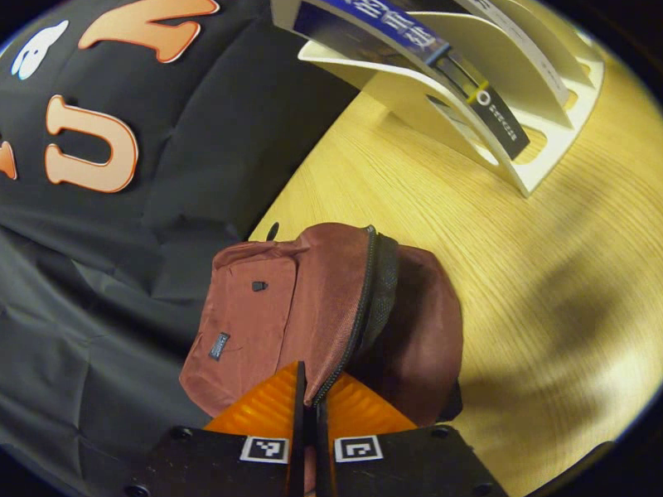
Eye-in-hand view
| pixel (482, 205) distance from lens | 20.5 cm. |
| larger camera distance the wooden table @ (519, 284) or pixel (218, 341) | Pixel (218, 341). |
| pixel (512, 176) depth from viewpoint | 14.7 cm. |
